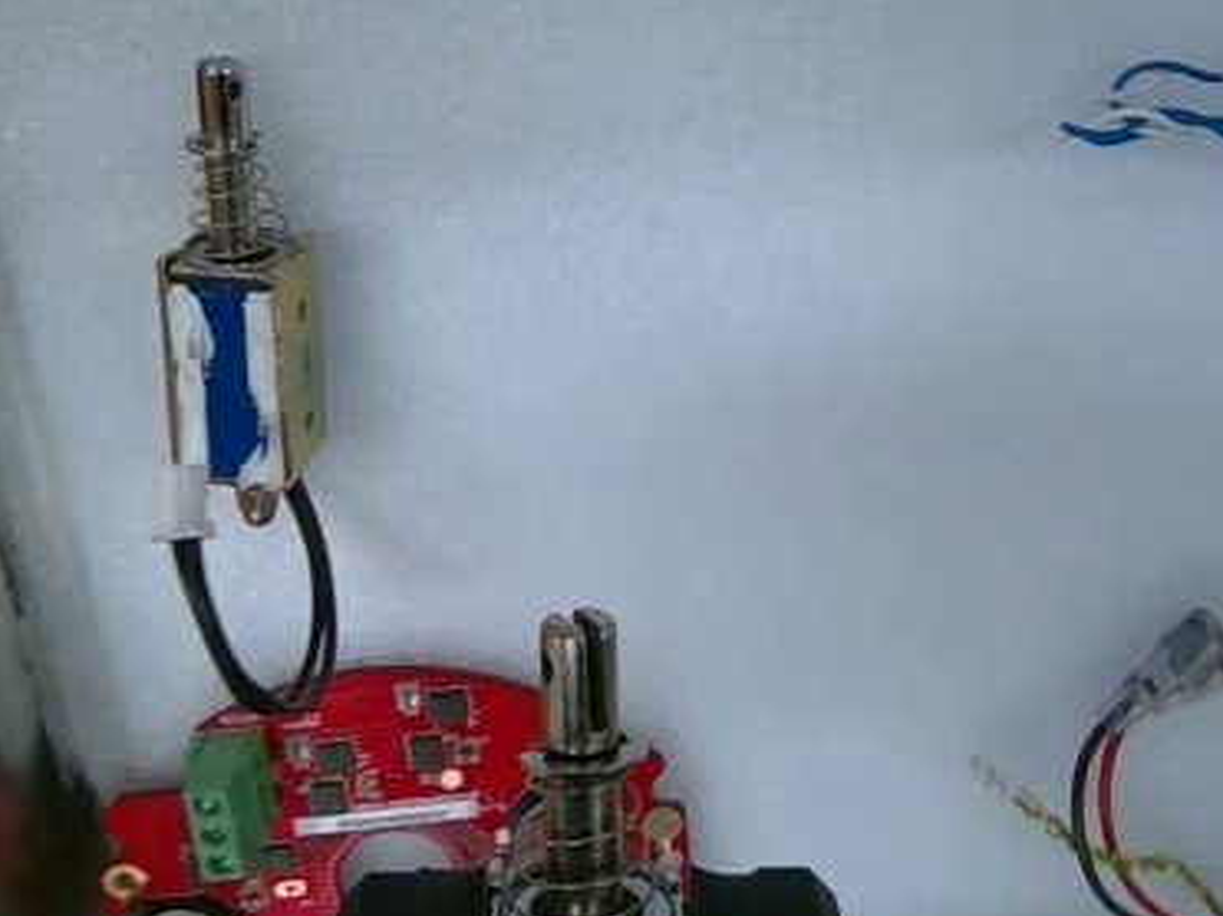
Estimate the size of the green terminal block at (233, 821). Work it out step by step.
True span ≈ 2.0 cm
Opposite edges: (221, 732), (241, 876)
Span in the image = √((241 - 221)² + (876 - 732)²) = 145 px
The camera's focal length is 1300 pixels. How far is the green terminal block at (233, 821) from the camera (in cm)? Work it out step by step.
Depth = focal length × true span / span in the image = 1300 × 2.0 / 145 = 17.9 cm
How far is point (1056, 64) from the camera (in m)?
0.163
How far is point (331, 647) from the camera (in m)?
0.188
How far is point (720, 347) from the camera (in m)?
0.176
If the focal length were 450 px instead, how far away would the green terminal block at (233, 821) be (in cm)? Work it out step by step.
Depth = focal length × true span / span in the image = 450 × 2.0 / 145 = 6.2 cm
